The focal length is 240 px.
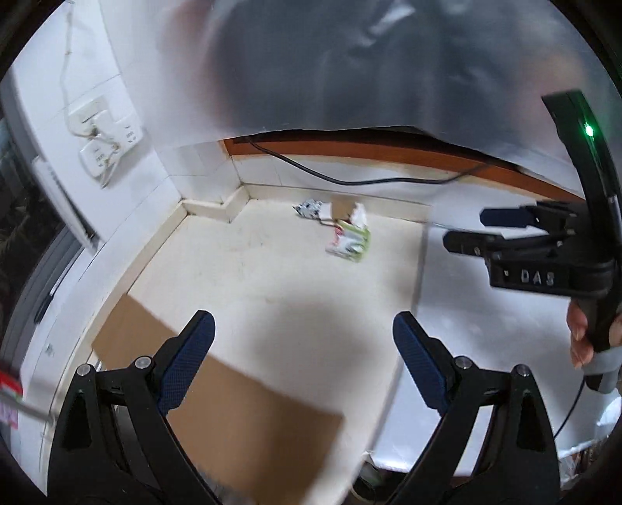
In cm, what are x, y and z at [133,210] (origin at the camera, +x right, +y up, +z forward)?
(-39.6, 8.0, 44.3)

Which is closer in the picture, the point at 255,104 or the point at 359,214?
the point at 255,104

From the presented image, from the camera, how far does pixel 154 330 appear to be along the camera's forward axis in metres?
0.349

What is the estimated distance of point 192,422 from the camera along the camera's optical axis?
23.4 cm

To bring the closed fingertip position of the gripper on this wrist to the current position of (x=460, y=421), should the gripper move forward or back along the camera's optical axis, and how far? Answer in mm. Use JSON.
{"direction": "back", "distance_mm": 88}

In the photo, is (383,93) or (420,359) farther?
(383,93)

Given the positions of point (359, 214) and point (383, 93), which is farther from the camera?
point (359, 214)

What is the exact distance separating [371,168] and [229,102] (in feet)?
0.799

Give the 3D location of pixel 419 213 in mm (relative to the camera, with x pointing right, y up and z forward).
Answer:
(204, 56, 394)

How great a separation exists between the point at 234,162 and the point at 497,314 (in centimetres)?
57.4

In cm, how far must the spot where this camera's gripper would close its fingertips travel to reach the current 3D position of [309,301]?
22.3

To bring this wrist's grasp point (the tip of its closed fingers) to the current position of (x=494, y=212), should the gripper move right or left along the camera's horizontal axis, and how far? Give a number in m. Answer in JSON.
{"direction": "right", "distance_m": 0.181}

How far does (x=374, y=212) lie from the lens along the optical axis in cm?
43.6

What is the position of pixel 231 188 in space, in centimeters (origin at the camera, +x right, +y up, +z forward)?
(-16.7, 12.9, 51.7)

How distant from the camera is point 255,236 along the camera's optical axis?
46.4 centimetres

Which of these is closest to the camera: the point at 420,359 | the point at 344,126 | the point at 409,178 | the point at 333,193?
the point at 420,359

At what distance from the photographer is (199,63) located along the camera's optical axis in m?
0.230

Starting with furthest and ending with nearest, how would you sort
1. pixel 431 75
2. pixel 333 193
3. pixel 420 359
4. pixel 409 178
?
pixel 333 193 → pixel 409 178 → pixel 431 75 → pixel 420 359

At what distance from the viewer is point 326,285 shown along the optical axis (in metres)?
0.361

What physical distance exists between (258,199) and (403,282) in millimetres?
371

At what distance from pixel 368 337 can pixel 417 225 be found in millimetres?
227

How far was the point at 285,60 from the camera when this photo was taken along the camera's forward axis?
0.212 m

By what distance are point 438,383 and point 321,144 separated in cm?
36.9

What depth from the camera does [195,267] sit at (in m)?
0.442

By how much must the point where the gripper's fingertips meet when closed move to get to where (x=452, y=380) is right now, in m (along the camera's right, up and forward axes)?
(0.051, -0.012, -0.069)

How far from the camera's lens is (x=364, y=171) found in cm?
38.4

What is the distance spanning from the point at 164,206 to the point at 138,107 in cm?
26.2
